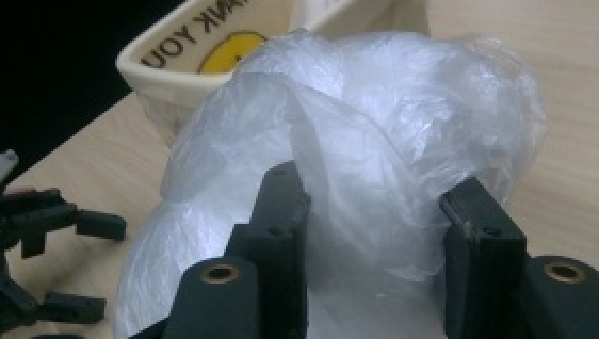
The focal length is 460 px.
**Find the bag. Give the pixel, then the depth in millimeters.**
371,141, 91 mm

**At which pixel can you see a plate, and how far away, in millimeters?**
plate not found

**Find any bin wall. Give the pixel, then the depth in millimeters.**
190,22, 333 mm

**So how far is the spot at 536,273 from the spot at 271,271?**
41 mm

